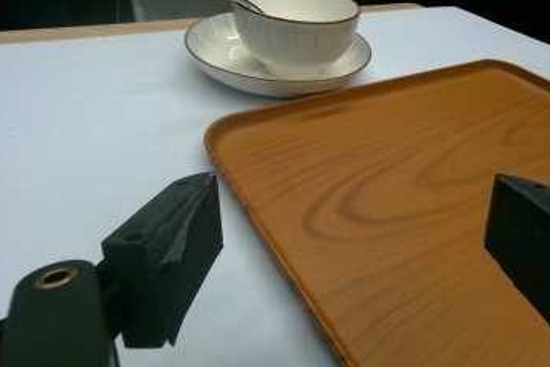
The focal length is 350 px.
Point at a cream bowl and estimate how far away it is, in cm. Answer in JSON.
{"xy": [298, 35], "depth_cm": 27.7}
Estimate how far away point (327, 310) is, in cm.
16.7
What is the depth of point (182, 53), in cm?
36.7
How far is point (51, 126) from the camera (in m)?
0.246
